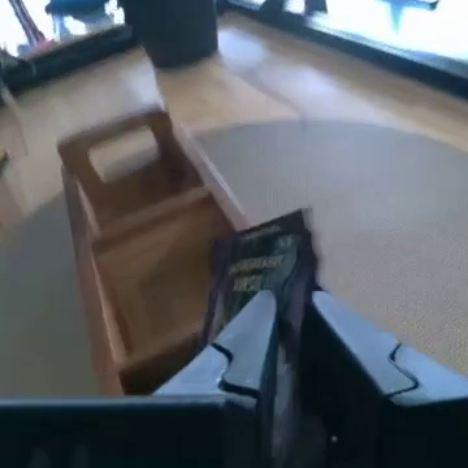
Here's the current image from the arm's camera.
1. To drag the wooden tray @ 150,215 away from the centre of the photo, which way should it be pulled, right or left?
left
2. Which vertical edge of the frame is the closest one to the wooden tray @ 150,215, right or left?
left
